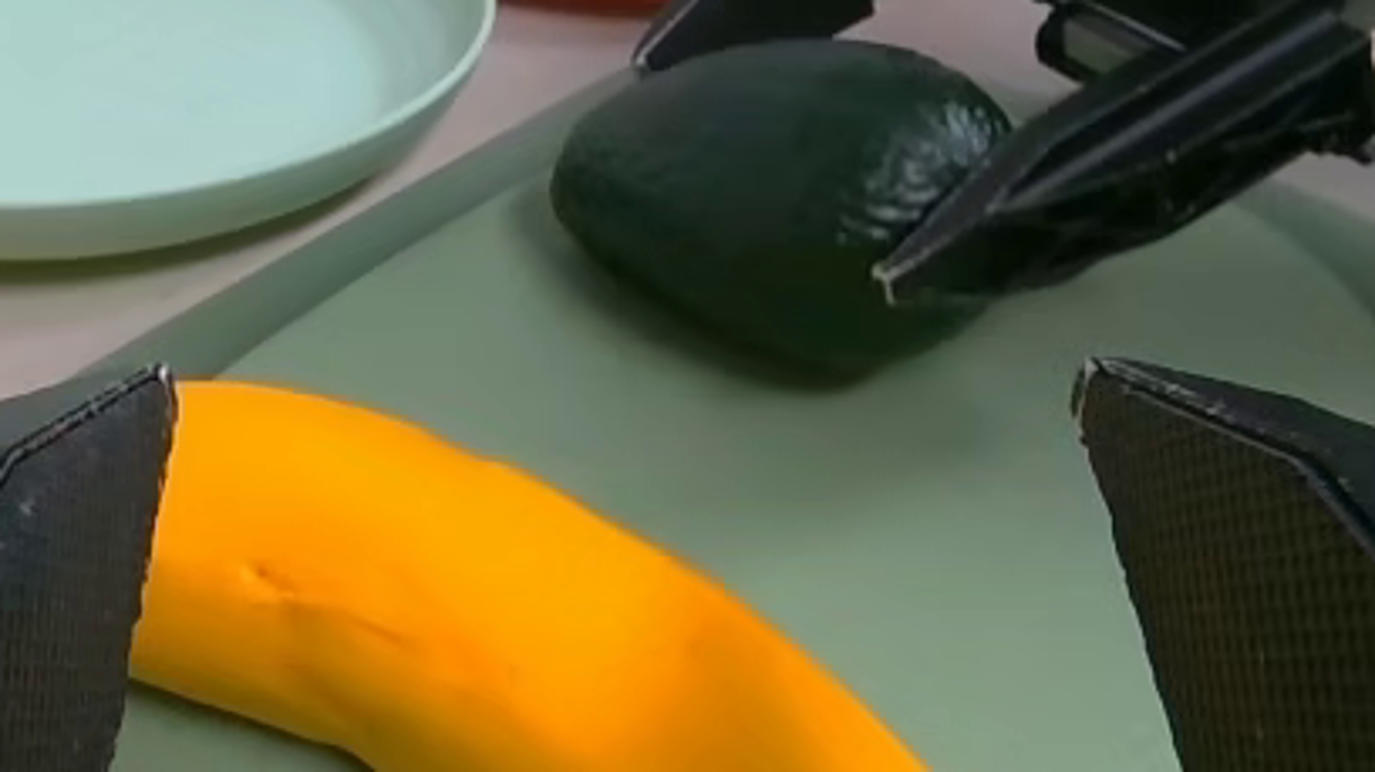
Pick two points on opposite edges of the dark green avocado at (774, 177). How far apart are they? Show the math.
Physical size ≈ 5.5 cm
Endpoints: (735, 346), (807, 41)
Apparent size = sqrt((807 - 735)^2 + (346 - 41)^2) = 313 px
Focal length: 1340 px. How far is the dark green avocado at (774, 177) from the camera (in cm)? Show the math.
Distance = focal length * physical size / apparent size = 1340 * 5.5 / 313 = 23.5 cm
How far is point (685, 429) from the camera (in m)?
0.223
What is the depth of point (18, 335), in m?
0.235
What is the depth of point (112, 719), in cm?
8.9
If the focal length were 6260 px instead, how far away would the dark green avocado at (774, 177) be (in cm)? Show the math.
Distance = focal length * physical size / apparent size = 6260 * 5.5 / 313 = 110.0 cm
